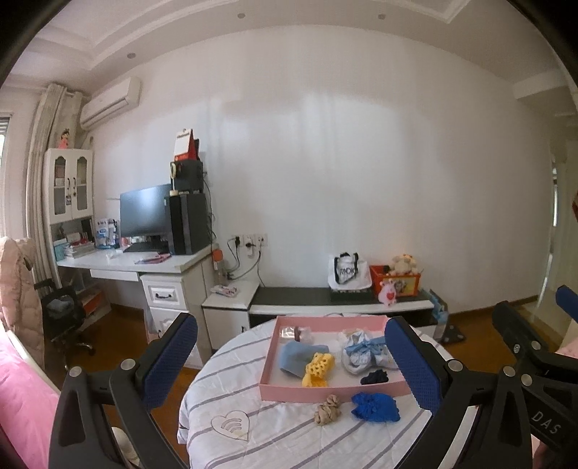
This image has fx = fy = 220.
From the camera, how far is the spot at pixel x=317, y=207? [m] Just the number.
1.67

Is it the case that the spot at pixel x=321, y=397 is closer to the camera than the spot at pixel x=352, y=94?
yes

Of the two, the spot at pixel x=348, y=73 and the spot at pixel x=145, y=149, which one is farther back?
spot at pixel x=145, y=149

